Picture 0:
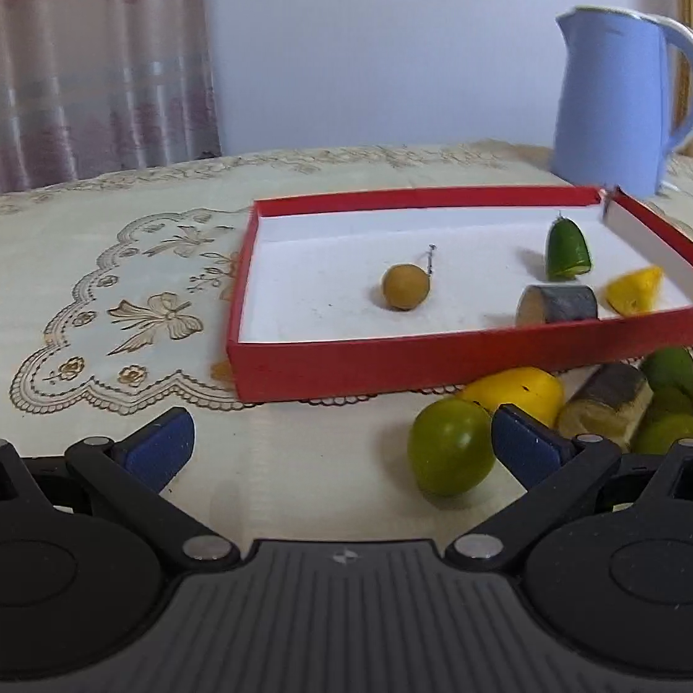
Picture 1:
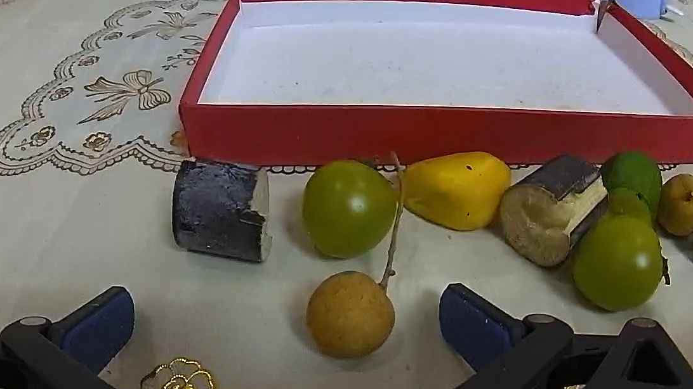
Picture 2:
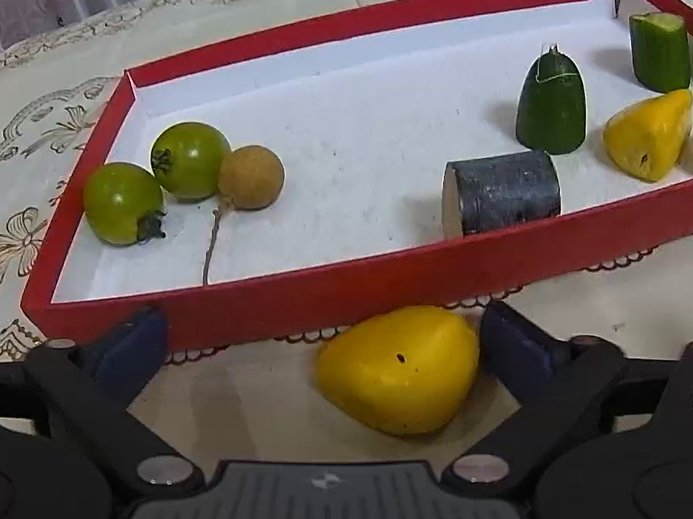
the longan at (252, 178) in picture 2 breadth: 2.7 centimeters.
